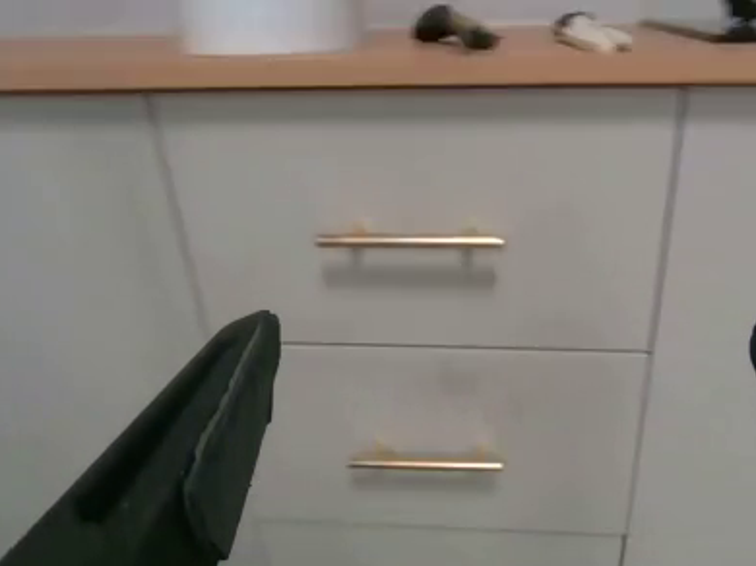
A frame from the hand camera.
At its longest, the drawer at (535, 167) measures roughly 38.0 cm.
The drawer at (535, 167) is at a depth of 46.4 cm.
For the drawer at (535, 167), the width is 20.7 cm.
